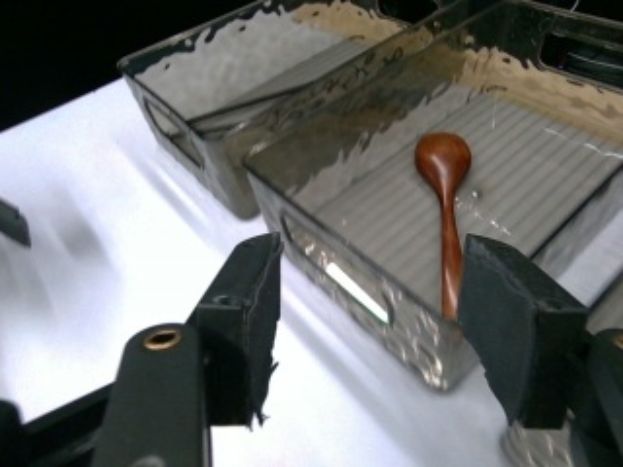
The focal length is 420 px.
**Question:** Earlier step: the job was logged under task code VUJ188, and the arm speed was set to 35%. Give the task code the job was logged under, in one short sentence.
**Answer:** The job was logged under task code VUJ188.

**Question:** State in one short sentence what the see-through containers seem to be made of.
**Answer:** They seem to be made of tinted clear plastic.

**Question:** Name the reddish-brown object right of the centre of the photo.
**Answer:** A spoon

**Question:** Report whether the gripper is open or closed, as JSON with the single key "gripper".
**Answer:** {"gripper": "open"}

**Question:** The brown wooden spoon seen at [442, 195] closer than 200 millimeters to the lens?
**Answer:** No

